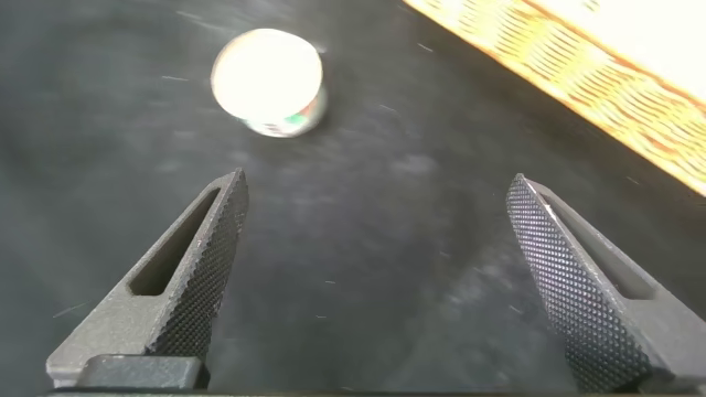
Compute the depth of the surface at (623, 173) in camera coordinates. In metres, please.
The camera is 0.226 m from the surface at (623, 173).

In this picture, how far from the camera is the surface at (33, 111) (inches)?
12.0 in.

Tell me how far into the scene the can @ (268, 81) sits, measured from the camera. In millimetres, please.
Looks like 236 mm.

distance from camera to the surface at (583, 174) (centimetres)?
Somewhere near 23.0 cm.

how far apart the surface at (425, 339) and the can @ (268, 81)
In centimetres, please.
~19.4 cm

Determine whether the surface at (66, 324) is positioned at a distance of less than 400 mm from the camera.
yes

